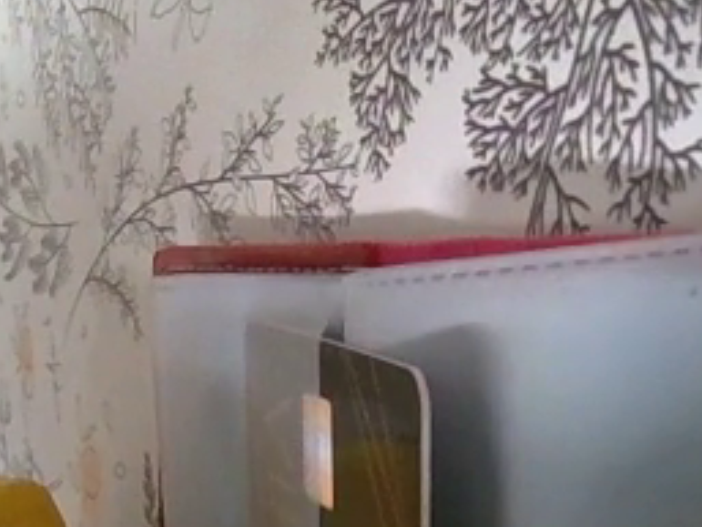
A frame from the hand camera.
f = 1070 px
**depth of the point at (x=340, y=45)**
about 13.5cm

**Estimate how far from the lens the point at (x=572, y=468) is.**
about 9.2cm

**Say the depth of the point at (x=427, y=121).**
about 11.7cm

